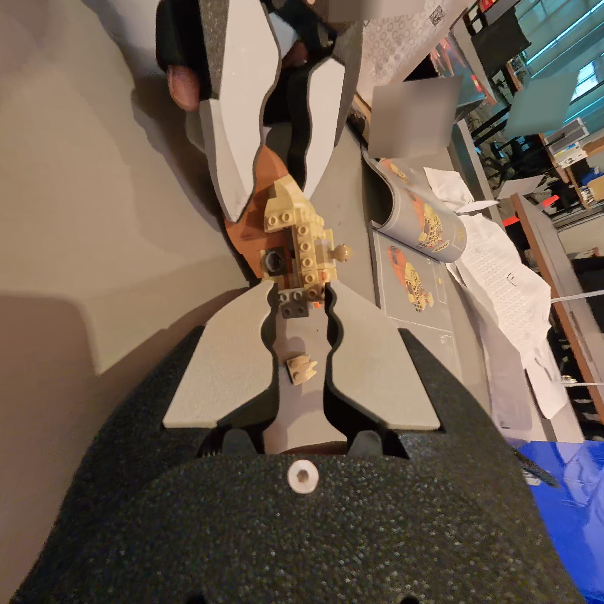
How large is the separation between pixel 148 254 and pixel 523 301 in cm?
43.5

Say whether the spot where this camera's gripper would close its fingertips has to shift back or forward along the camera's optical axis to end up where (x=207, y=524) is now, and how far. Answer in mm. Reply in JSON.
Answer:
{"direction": "back", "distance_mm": 101}

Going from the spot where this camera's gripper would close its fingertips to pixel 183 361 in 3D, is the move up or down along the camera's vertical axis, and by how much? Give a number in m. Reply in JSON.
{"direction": "down", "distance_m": 0.028}

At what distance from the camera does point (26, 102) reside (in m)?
0.122

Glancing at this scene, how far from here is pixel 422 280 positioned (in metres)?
0.282

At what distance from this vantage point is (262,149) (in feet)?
0.462

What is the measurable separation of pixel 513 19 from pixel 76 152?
3.711m

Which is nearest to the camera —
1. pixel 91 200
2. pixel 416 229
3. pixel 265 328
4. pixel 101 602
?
pixel 101 602

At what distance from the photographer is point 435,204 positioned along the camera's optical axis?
0.958ft

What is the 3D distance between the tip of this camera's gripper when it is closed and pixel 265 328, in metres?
0.053

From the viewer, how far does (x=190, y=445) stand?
5.8 cm

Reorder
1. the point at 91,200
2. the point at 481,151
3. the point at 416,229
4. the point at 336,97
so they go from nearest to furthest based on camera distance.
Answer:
the point at 91,200, the point at 336,97, the point at 416,229, the point at 481,151

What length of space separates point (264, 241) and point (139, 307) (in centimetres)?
7.3

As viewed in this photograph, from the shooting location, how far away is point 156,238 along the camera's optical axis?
0.139 metres

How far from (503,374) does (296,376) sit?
28.7 centimetres

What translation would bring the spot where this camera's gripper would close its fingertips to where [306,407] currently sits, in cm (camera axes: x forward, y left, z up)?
(1.7, -0.3, -7.7)

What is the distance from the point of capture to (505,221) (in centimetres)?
267.9

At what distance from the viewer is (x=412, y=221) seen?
0.250m

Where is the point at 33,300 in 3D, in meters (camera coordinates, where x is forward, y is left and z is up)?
(0.105, 0.111, 0.001)

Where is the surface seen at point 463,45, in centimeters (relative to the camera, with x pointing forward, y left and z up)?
(192.6, -122.5, 195.2)

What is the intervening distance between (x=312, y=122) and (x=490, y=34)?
355.6 cm

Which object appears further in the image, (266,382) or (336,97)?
(336,97)

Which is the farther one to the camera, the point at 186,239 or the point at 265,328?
the point at 186,239

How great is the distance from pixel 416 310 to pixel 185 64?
252mm

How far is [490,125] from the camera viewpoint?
419.6 cm

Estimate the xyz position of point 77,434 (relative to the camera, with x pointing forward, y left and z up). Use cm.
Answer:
(10.1, 8.9, -5.3)
